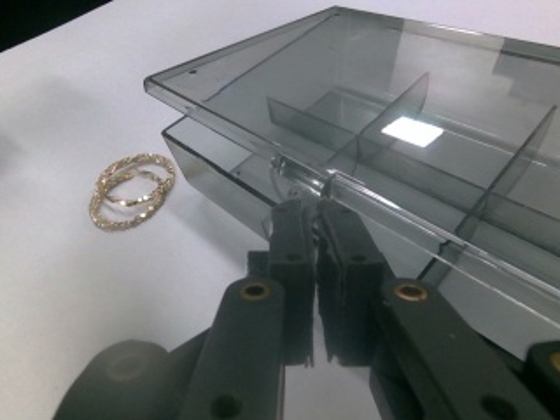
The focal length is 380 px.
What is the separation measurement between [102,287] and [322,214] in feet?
0.414

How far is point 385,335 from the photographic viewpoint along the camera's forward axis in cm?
6.4

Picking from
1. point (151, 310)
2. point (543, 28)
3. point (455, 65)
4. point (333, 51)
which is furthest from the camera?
point (543, 28)

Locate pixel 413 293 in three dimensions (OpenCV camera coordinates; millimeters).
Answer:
(24, 15, 69)

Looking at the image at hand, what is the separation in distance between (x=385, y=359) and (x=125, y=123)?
0.811ft

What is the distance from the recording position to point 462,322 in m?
0.060

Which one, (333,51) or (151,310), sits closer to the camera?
(151,310)

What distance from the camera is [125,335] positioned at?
15.6 centimetres

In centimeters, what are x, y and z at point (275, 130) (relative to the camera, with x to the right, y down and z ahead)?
(-0.3, -4.5, 21.5)

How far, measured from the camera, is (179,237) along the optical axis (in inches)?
7.29

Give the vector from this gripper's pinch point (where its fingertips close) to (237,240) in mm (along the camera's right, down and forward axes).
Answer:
(-28, 8, 64)

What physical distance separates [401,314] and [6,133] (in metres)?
0.327

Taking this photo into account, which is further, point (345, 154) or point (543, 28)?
point (543, 28)

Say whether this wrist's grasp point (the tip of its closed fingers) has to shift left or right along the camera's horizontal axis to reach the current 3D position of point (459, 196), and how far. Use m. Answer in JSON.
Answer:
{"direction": "right", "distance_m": 0.067}

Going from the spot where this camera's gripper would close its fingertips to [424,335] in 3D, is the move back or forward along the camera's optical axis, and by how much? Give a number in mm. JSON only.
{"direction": "back", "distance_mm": 55}

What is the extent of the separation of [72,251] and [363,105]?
0.178 metres

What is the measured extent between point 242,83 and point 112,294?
0.117 m

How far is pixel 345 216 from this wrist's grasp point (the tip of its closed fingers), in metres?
0.022

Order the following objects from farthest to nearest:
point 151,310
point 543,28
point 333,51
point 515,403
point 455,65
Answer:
point 543,28 > point 333,51 > point 455,65 > point 151,310 > point 515,403

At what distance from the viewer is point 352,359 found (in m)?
0.076

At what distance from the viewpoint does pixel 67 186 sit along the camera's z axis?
228 millimetres

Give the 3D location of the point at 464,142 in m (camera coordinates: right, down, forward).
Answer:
(0.092, -0.034, 0.190)

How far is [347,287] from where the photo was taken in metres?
0.072

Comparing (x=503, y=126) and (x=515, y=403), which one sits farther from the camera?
(x=503, y=126)

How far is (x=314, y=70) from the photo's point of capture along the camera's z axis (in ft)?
0.724

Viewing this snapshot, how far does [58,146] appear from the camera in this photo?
0.259 meters

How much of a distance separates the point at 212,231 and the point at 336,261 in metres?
0.117
